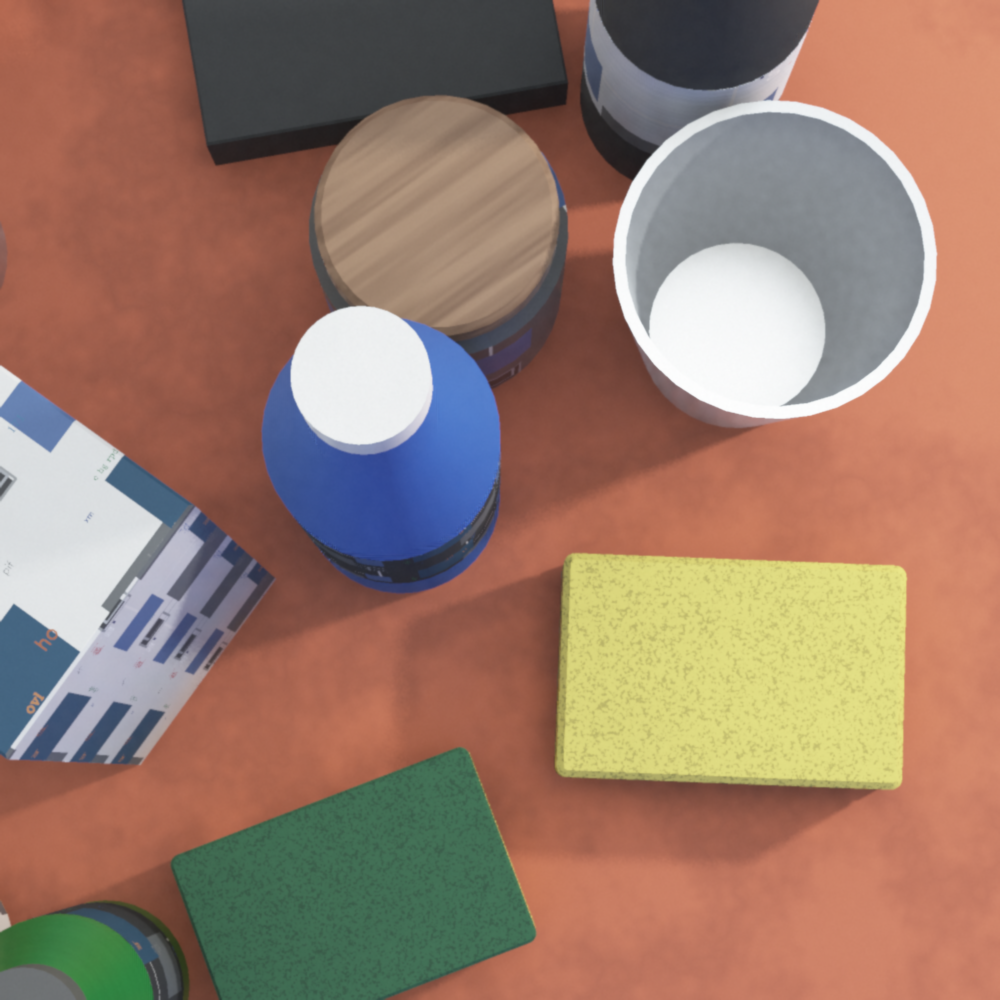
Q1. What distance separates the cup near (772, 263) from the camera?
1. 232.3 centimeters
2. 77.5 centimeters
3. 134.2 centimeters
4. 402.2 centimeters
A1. 2. 77.5 centimeters

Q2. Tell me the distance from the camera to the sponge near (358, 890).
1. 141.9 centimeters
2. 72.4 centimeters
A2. 2. 72.4 centimeters

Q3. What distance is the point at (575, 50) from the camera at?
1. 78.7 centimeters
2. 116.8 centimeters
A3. 1. 78.7 centimeters

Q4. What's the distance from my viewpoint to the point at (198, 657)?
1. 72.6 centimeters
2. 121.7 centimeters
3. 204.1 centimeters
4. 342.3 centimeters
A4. 1. 72.6 centimeters

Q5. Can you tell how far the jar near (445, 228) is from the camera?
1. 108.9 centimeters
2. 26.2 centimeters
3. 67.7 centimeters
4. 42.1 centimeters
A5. 3. 67.7 centimeters

